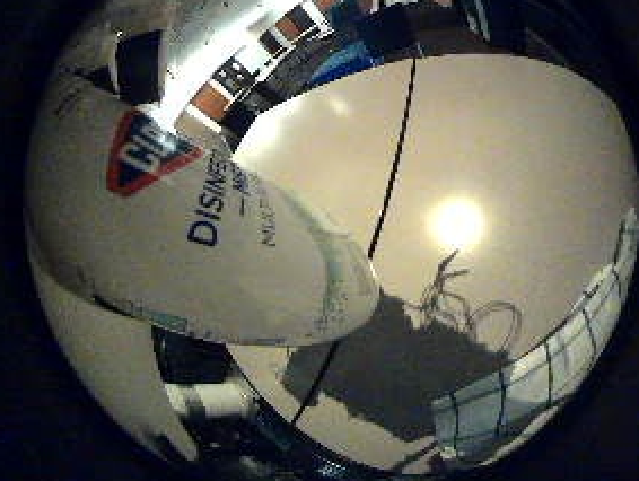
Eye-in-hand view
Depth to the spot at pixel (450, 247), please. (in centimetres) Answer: 16.2 cm
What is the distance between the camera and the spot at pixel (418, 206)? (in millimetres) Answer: 194 mm
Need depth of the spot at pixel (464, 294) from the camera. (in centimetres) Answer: 14.2 cm
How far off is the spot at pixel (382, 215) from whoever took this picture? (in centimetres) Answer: 22.8 cm
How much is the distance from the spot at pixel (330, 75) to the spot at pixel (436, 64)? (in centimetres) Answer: 148.2 cm
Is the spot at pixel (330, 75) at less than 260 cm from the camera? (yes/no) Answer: yes
